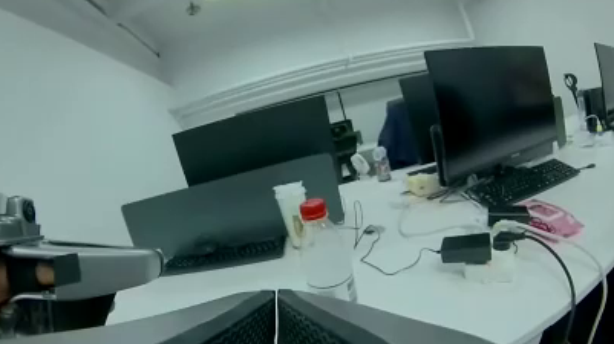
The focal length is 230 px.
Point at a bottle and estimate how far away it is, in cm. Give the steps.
Pixel: (325, 251)
Edges: (302, 253), (348, 247)
Apparent size = sqrt((348 - 302)^2 + (253 - 247)^2) = 46 px
Actual size ≈ 5.6 cm
Depth = focal length * actual size / apparent size = 230 * 5.6 / 46 = 28.0 cm
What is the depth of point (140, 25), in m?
2.67
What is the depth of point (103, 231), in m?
1.59
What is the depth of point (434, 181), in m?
0.79
